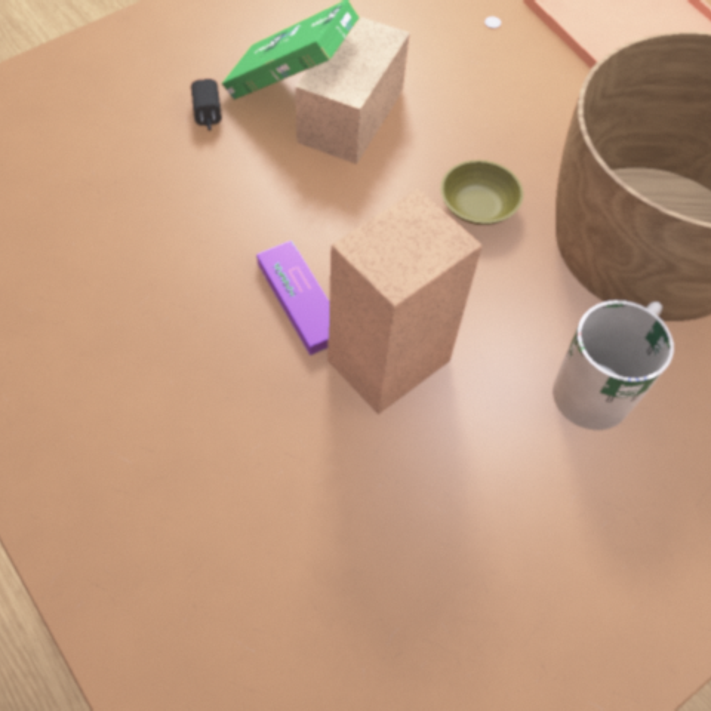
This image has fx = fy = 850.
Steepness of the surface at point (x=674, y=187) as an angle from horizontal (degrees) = 0
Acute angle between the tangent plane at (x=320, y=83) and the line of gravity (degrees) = 90
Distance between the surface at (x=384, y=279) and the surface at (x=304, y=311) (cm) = 18.3
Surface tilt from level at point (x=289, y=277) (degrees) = 0
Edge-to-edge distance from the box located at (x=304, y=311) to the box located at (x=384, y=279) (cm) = 0.6
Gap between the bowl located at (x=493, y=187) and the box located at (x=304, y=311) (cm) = 15.4
